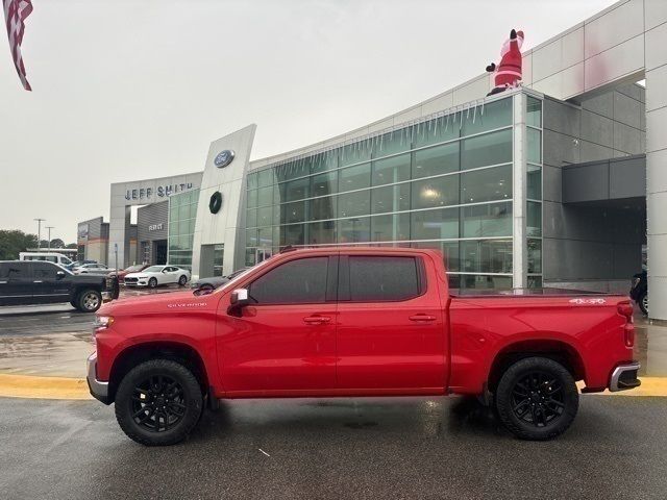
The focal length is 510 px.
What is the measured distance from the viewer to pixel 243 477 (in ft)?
12.9

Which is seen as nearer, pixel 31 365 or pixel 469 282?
pixel 31 365

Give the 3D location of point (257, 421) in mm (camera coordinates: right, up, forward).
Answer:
(-792, -1797, 5340)

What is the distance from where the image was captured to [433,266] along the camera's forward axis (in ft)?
16.1

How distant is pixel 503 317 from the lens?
15.3 feet

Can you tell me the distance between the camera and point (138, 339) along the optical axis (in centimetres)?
453

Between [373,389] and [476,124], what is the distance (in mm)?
15006

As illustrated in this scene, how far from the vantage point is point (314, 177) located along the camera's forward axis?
26.3 metres

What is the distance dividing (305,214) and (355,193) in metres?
4.20

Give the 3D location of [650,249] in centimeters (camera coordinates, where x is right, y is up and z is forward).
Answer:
(854, 1, 1371)

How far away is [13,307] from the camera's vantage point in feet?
59.0

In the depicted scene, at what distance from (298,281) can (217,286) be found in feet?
2.88

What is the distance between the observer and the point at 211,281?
16.5 metres

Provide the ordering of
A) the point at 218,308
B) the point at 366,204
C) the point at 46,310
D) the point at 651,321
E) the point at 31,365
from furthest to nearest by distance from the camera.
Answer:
the point at 366,204
the point at 46,310
the point at 651,321
the point at 31,365
the point at 218,308

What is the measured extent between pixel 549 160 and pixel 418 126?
565 cm

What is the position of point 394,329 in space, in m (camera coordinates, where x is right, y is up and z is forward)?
(0.55, -0.72, 4.60)

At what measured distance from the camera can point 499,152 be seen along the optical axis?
1683 centimetres

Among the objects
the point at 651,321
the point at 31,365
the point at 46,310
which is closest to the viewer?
the point at 31,365

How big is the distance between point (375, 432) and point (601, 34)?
52.4 feet

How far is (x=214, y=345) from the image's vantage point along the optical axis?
4555mm

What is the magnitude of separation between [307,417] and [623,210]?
56.0 feet

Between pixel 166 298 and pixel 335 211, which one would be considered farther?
pixel 335 211

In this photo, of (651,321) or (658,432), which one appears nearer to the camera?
(658,432)
